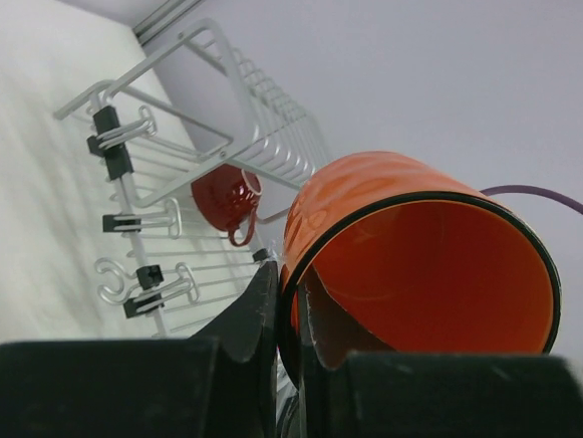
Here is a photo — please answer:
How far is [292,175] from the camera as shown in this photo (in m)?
0.509

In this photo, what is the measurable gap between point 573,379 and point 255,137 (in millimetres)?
361

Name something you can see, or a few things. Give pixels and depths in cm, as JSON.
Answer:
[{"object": "rack", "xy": [250, 111], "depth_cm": 38.1}]

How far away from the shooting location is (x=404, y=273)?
0.591 feet

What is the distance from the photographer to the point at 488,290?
0.148m

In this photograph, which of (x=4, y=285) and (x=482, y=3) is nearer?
(x=4, y=285)

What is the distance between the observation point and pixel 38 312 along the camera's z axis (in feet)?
1.184

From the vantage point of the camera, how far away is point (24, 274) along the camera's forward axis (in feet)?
1.197

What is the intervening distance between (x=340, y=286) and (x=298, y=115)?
493mm

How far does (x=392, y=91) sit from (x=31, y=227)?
59.9 cm

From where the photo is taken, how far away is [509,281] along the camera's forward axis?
0.456 ft

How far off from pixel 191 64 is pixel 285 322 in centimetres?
80.2

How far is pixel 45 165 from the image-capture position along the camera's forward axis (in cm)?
44.0

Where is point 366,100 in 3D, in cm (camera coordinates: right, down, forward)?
(13.9, -21.7, 72.5)

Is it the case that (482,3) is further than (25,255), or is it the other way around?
(482,3)

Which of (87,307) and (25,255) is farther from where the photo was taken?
(87,307)

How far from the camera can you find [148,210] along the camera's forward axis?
1.686 feet

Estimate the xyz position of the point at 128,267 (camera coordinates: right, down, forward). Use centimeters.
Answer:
(-20.3, 6.1, 48.5)
